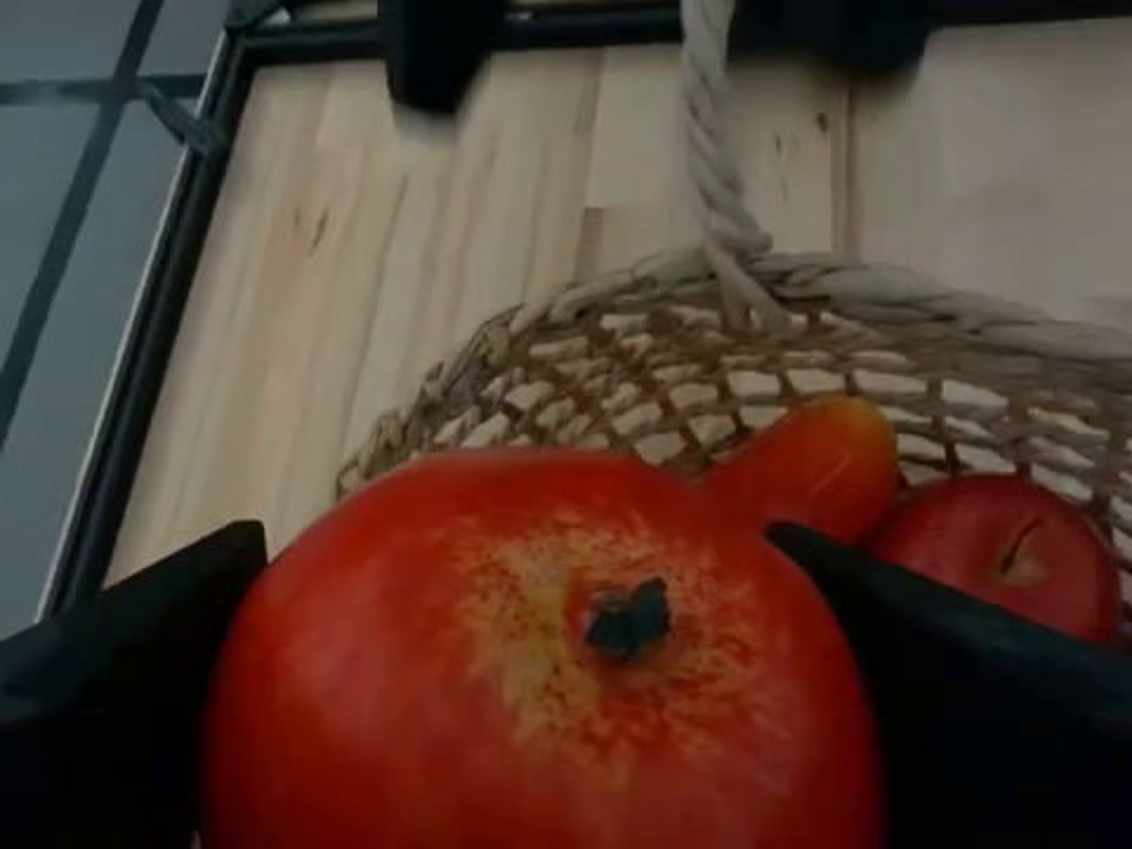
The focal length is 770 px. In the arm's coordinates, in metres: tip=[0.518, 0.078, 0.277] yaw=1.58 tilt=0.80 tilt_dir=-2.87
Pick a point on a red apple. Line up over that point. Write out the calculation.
Red apple: at (541, 661)
Where the gripper would land: (529, 565)
Gap right in the picture ~ 0.007 m
Gap up in the picture ~ -0.018 m
Picture right, in the arm's axes = (cos(yaw), sin(yaw)) = (cos(1.58), sin(1.58)) = (-0.009, 1.000)
Picture up, in the arm's axes = (-sin(yaw), cos(yaw)) = (-1.000, -0.009)
Move = gap right * picture right + gap up * picture up = 0.007 * (-0.009, 1.000) + (-0.018) * (-1.000, -0.009) = (0.018, 0.007) m
Goal = tip + move = (0.518, 0.078) + (0.018, 0.007) = (0.536, 0.085) m
Distance to move = sqrt(0.018**2 + 0.007**2) = 0.019 m
Already lined up (within 0.02 m)? 0.019 < 0.02, so yes
